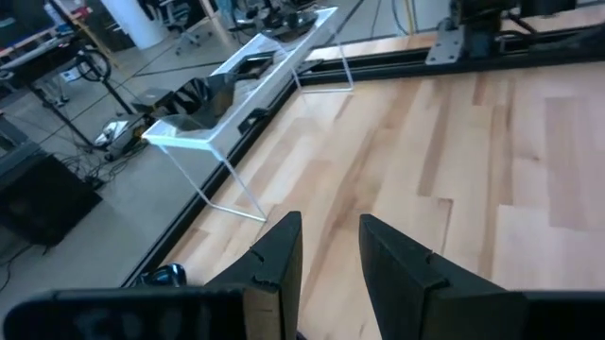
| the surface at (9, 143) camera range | 2.363 m |
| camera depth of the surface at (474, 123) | 0.432 m |
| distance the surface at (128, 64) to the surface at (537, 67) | 5.273 m |
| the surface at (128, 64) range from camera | 4.544 m |
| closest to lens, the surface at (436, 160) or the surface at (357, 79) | The surface at (436, 160) |
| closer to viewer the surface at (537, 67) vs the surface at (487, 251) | The surface at (487, 251) |
